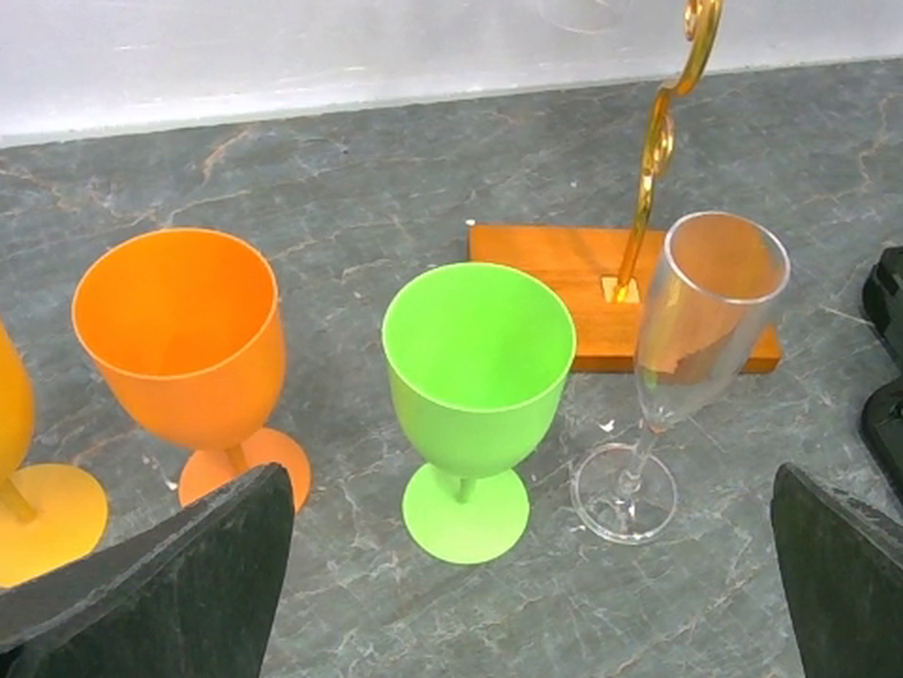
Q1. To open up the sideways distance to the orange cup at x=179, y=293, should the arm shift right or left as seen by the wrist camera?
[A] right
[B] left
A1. [A] right

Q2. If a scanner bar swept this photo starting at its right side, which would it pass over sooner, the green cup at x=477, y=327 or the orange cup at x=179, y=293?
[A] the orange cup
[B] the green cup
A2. [B] the green cup

